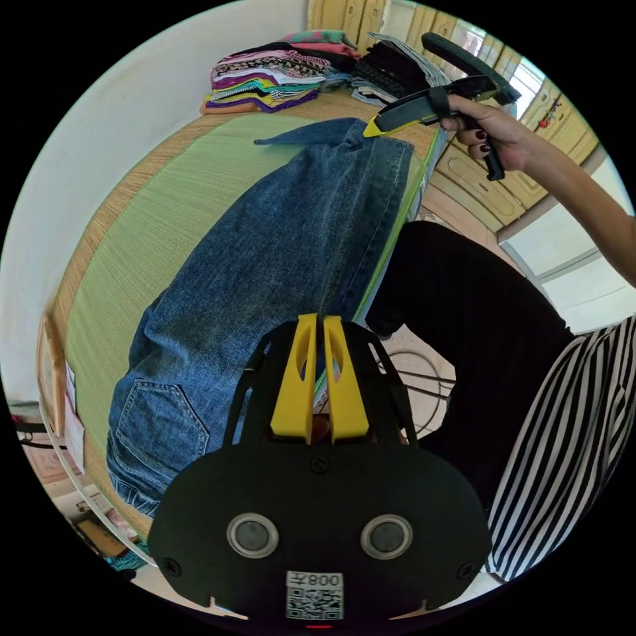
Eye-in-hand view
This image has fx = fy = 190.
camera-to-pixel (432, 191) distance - 128.2 centimeters.
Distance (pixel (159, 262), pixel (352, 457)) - 51.4 centimeters.
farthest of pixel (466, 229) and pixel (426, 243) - Pixel (466, 229).
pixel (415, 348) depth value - 107.5 centimeters.
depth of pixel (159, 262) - 32.4 centimeters.
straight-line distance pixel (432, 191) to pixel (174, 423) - 217.3 centimeters.
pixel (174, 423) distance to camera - 24.5 centimeters.
